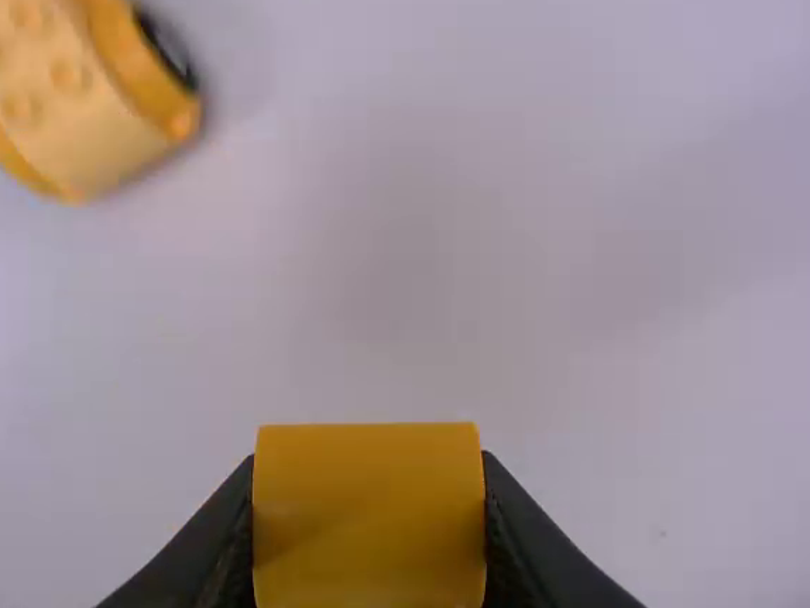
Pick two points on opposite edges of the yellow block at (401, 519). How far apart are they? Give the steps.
Real span ~ 3.0 cm
Opposite edges: (254, 521), (483, 518)
Span in the image = sqrt((483 - 254)**2 + (521 - 518)**2) = 229 px
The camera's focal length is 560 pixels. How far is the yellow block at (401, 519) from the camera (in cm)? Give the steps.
Distance = focal length * real span / span in the image = 560 * 3.0 / 229 = 7.3 cm
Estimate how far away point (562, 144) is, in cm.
17.8
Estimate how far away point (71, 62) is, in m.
0.132
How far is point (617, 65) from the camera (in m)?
0.172
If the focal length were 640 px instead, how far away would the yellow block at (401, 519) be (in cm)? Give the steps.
Distance = focal length * real span / span in the image = 640 * 3.0 / 229 = 8.4 cm
